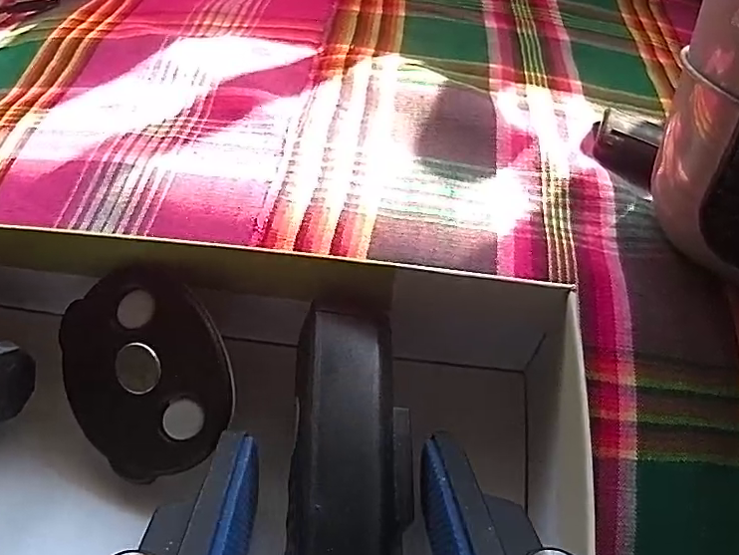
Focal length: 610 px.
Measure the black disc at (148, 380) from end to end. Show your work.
Actual size ≈ 4.6 cm
Endpoints: (112, 273), (179, 471)
Apparent size = sqrt((179 - 112)^2 + (471 - 273)^2) = 209 px
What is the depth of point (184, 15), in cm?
25.3
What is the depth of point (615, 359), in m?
0.151
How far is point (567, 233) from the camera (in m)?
0.177
